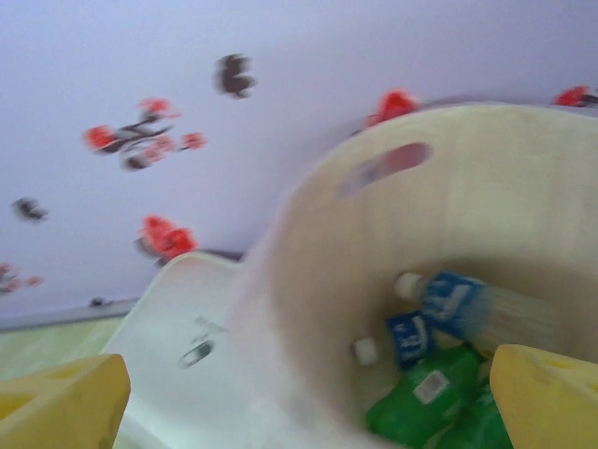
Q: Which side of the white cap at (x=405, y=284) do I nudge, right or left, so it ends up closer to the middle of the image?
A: right
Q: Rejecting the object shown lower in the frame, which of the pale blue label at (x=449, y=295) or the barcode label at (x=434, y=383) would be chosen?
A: the pale blue label
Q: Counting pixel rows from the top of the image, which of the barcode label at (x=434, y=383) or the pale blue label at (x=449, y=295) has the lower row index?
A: the pale blue label
